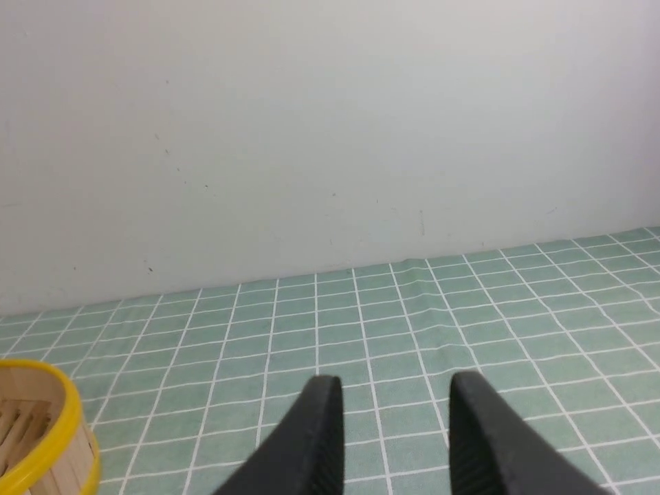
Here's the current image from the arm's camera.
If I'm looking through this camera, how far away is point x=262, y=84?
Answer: around 720 mm
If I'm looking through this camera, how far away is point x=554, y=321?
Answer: around 605 mm
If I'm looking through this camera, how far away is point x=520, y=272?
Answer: around 721 mm
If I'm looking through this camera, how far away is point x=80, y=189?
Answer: around 768 mm
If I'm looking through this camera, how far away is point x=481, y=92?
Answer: around 724 mm
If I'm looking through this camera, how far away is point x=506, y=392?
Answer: around 509 mm
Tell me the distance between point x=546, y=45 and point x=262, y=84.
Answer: around 326 mm
